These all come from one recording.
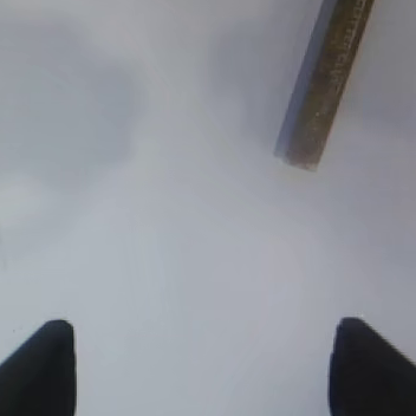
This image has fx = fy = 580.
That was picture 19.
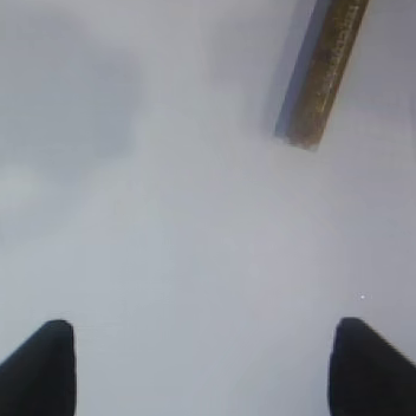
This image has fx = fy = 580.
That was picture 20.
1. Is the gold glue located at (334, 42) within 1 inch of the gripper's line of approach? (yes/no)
no
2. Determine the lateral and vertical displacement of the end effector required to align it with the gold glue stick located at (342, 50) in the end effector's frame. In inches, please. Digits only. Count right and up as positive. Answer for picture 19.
(+2.2, +1.9)
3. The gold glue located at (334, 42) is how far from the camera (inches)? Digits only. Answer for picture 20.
8.7
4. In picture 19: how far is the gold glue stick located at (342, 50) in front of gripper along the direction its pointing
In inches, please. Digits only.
5.3
